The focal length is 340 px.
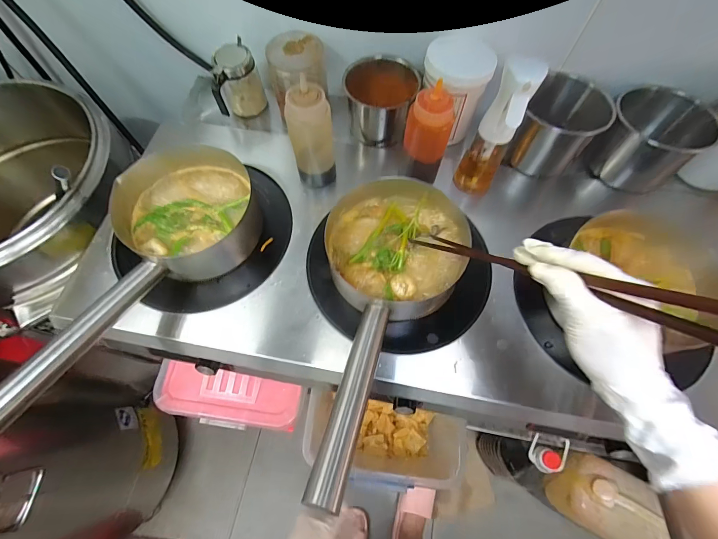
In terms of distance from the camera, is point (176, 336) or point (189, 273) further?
point (176, 336)

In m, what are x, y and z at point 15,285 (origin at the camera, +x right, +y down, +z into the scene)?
(-0.595, 0.029, 0.591)

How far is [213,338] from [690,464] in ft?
2.077

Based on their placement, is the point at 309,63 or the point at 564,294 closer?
the point at 564,294

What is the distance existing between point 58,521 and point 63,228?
640 millimetres

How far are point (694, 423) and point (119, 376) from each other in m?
1.394

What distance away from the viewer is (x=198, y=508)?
108.2 cm

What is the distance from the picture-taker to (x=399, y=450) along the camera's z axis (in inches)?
31.20

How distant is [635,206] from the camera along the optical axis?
0.637m

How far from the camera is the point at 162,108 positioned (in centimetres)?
86.9

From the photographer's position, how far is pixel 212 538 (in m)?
1.046

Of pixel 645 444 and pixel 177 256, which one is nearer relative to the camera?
pixel 645 444

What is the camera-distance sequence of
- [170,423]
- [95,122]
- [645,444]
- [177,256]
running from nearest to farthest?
[645,444]
[177,256]
[95,122]
[170,423]

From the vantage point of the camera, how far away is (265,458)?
3.712ft

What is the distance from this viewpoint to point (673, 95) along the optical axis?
21.31 inches

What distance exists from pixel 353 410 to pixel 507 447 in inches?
30.68

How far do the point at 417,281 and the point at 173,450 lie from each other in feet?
3.223

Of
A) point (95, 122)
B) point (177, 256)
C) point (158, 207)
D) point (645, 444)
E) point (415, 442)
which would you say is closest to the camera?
point (645, 444)

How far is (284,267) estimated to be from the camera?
71.3 centimetres

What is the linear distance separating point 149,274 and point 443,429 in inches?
28.60

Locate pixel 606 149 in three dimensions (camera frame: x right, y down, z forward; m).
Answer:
(0.427, -0.207, 0.588)

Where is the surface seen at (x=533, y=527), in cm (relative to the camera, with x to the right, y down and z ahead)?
(55.3, 81.8, 108.1)

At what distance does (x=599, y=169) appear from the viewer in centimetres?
61.7
